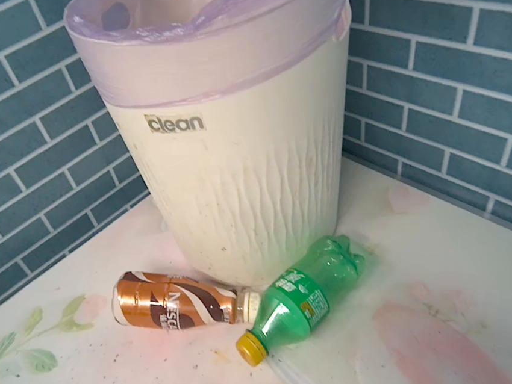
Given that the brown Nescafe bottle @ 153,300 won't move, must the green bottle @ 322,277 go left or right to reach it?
Left
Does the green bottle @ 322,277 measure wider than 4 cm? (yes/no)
Yes
